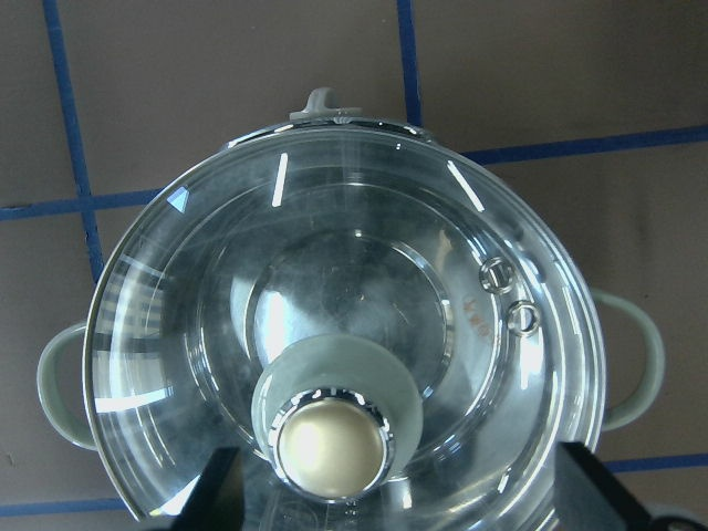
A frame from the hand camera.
<question>you're the gripper. is the lid at (x=325, y=226) less than 30 cm from your fingertips? Return a boolean.</question>
<answer>True</answer>
